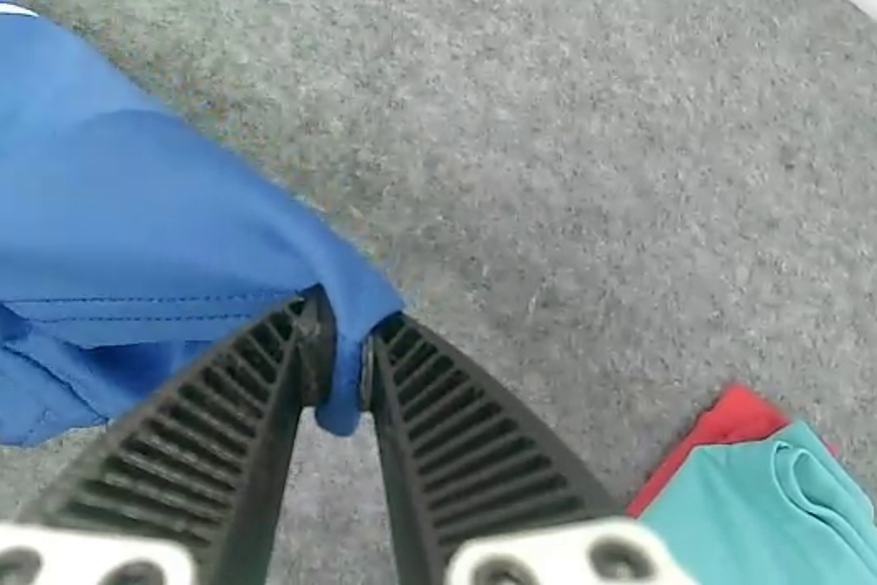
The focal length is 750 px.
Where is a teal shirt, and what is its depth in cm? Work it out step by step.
Location: (767, 511)
Edges: (653, 503), (871, 503)
Span in the image = 871 - 653 = 218 px
Physical span ≈ 8.4 cm
Depth = focal length · physical span / span in the image = 750 · 8.4 / 218 = 28.9 cm
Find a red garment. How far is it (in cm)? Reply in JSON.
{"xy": [740, 415], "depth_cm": 32.2}
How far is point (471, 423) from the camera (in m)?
0.100
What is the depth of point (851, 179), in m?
0.385
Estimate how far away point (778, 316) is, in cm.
35.2
